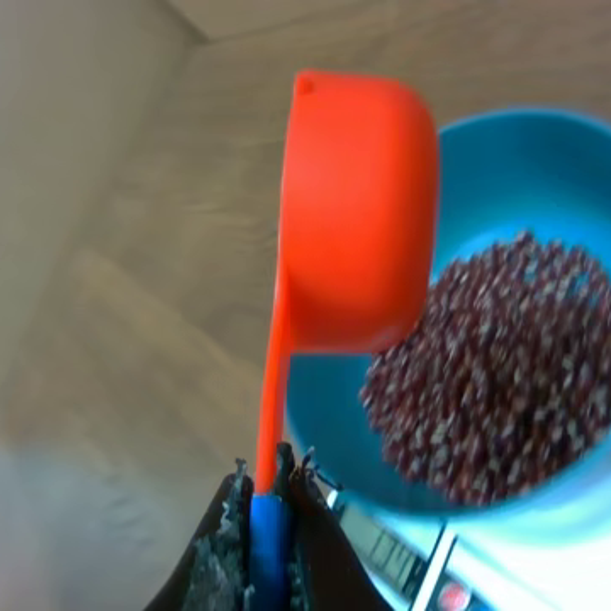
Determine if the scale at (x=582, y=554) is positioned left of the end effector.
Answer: no
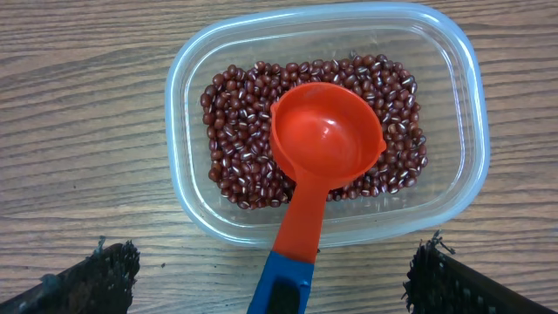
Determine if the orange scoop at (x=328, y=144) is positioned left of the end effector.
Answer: no
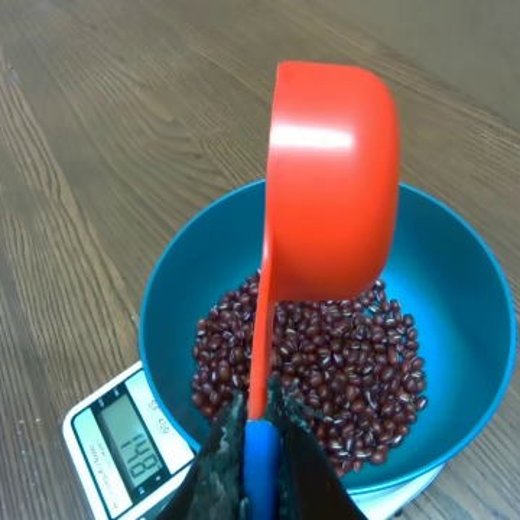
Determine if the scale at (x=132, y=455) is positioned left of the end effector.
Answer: yes
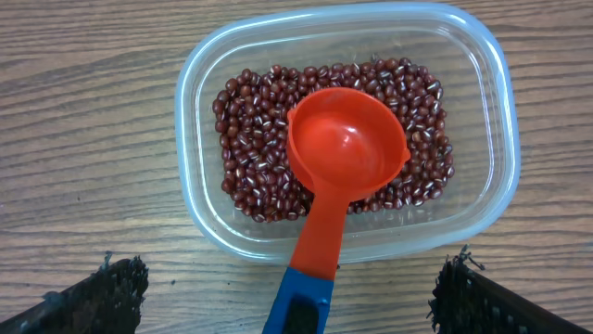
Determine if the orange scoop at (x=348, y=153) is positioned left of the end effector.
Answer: no
